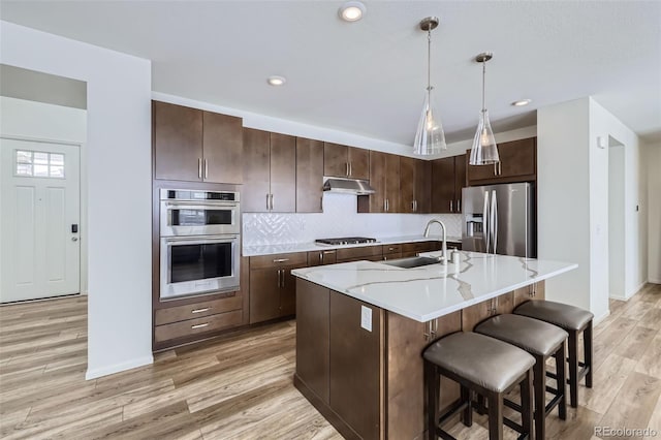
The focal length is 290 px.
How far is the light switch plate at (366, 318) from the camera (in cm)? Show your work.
Opposite edges: (366, 306), (366, 330)
Physical size ≈ 12.5 cm
Apparent size = 330 - 306 = 24 px
Distance from the camera = focal length * physical size / apparent size = 290 * 12.5 / 24 = 151.0 cm
